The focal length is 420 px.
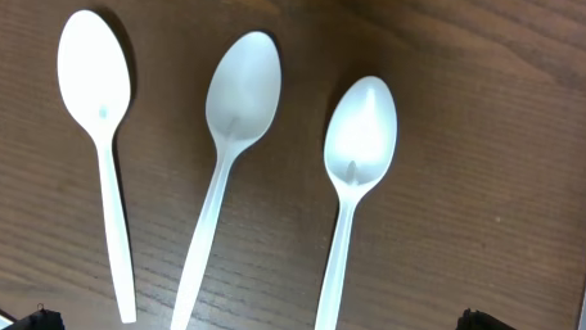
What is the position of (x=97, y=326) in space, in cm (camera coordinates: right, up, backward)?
(-11.0, -9.0, -21.9)

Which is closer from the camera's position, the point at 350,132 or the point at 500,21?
the point at 350,132

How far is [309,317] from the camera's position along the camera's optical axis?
23.2cm

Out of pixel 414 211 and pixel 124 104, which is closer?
pixel 124 104

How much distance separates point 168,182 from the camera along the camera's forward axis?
0.744 feet

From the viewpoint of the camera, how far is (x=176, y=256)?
0.23 m

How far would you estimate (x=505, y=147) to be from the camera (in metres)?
0.25

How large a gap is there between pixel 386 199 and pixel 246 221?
8.0 centimetres

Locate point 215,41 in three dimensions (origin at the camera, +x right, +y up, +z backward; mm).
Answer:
(-44, 68, -233)

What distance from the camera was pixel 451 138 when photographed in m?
0.24

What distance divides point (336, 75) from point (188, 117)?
0.09m

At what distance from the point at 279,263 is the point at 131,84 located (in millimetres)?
130

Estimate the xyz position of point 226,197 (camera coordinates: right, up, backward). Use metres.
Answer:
(-0.037, -0.018, -0.230)

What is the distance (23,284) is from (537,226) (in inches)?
11.51

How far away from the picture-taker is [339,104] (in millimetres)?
229

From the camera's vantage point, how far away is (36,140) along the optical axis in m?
0.22

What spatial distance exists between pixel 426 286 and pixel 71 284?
0.654 feet

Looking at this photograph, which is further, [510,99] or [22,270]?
[510,99]

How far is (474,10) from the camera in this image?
0.819ft

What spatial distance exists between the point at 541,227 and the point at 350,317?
0.12 meters

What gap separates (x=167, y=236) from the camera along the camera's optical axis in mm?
226
